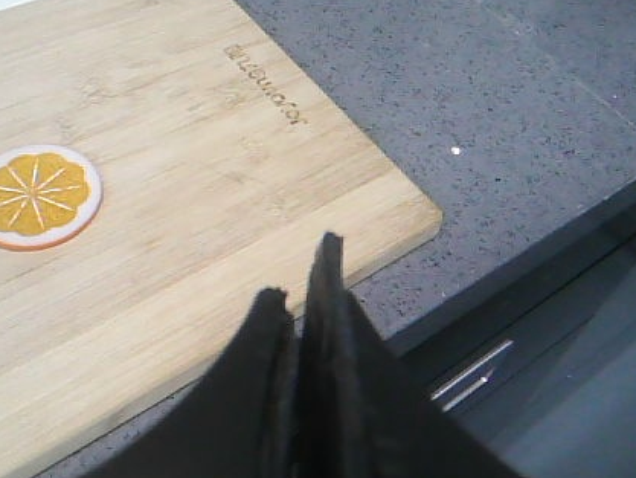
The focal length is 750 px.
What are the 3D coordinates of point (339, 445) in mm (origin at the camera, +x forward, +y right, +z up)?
(84, 2, -22)

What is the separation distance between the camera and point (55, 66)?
38.7 centimetres

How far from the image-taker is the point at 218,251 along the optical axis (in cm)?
33.4

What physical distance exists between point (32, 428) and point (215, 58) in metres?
0.21

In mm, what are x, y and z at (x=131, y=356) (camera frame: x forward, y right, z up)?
(300, -73, -46)

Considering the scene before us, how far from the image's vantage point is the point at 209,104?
0.39m

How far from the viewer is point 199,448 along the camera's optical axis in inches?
2.98

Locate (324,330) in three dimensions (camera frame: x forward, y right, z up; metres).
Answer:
(0.112, 0.001, -0.013)

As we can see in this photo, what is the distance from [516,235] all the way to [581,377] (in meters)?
0.95

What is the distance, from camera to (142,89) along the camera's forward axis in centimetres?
38.5

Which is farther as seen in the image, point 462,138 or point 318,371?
point 462,138

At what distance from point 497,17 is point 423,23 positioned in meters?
0.05

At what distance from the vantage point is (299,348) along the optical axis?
12.8 centimetres

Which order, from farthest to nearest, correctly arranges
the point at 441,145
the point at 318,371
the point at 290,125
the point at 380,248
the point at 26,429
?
the point at 441,145 → the point at 290,125 → the point at 380,248 → the point at 26,429 → the point at 318,371

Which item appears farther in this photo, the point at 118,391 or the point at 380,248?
the point at 380,248

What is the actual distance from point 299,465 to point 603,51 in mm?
433

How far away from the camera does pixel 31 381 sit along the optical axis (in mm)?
289

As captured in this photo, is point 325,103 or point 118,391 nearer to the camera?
point 118,391

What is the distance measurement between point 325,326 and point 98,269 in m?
0.23

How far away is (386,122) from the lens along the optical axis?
1.354 ft

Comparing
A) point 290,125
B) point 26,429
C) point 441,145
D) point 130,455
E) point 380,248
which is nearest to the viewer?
point 130,455

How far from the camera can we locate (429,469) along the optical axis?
0.07 metres

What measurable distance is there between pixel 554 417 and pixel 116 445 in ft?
3.38
